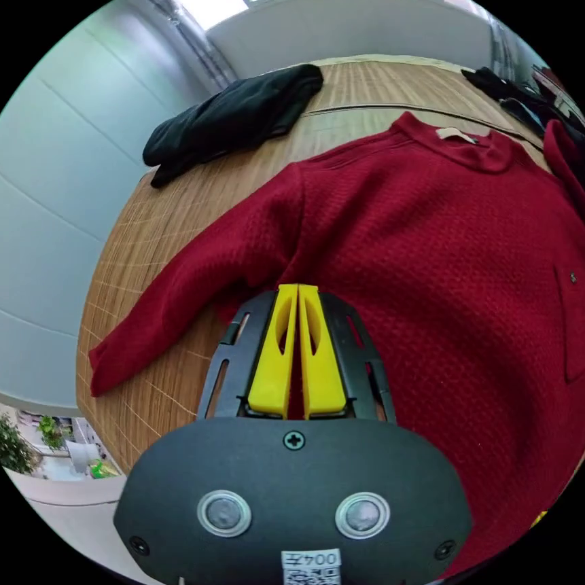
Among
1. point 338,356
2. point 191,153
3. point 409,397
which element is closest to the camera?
point 338,356

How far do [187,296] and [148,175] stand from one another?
59.9cm

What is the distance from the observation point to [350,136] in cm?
21.6

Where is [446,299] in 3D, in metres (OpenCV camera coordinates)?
(0.115, 0.005, 0.116)

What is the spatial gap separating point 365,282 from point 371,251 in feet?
0.091

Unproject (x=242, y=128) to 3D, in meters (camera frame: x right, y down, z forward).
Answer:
(-0.092, -0.292, 0.262)

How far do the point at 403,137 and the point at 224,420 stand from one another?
1.018ft

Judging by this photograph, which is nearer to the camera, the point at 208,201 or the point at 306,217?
the point at 306,217

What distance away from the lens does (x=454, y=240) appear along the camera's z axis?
122 mm

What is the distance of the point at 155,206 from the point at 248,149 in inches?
10.17

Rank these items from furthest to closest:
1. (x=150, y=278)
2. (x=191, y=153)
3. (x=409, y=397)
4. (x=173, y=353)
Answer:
(x=191, y=153) → (x=150, y=278) → (x=173, y=353) → (x=409, y=397)

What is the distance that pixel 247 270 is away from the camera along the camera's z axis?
0.507ft

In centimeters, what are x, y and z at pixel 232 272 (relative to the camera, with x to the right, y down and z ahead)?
(-5.0, -1.7, 15.5)

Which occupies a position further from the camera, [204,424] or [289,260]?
[289,260]

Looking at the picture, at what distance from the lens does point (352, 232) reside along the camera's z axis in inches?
6.27

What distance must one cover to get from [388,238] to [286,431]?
15.5 centimetres

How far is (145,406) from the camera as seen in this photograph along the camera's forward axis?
19.7 cm

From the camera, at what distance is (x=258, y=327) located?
0.089 meters

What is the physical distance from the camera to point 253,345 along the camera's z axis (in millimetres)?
81

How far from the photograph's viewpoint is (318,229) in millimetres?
160

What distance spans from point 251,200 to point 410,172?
0.175 m

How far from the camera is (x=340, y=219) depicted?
6.39 inches

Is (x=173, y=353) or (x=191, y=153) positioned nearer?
(x=173, y=353)
